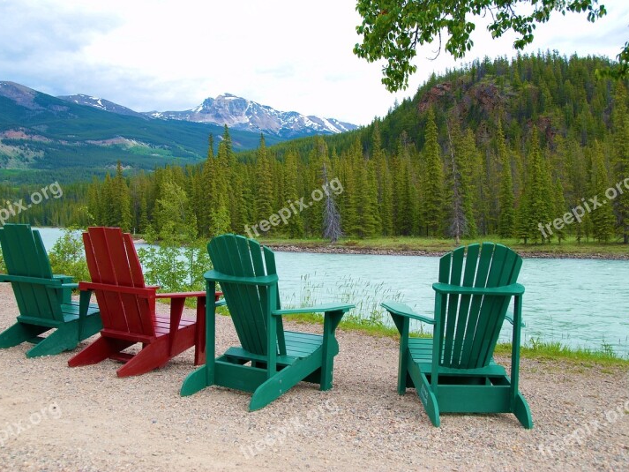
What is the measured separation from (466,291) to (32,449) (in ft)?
9.74

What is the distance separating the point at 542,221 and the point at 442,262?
52.2 metres

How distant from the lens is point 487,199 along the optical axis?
71868 millimetres

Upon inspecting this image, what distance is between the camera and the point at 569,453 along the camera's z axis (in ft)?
11.4

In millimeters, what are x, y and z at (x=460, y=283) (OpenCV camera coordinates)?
(1057, 346, 3942)

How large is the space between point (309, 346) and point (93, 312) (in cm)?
253

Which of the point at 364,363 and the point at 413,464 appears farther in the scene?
the point at 364,363

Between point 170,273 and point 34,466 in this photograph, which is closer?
point 34,466

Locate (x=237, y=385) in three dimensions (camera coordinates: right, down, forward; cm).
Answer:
(-63, 123, 448)

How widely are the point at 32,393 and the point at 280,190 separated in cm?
6535

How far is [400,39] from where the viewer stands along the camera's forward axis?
6909 mm

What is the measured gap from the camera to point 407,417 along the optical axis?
4.04 m

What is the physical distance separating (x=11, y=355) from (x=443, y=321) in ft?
14.8

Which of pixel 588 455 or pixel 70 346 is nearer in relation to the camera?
pixel 588 455

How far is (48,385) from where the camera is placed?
15.3 feet

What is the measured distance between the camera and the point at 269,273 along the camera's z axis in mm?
4101

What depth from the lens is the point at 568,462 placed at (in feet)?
10.9

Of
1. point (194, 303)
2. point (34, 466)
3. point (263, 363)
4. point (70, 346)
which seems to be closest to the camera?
point (34, 466)

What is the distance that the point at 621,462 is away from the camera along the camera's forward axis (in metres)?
3.34

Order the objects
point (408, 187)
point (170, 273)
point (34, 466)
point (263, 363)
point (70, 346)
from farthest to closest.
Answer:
point (408, 187) → point (170, 273) → point (70, 346) → point (263, 363) → point (34, 466)

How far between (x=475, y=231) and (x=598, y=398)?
59009 mm

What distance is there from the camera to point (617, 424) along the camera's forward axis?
4.07 meters

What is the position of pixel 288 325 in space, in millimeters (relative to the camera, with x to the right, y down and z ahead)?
(-429, 1445, 8796)
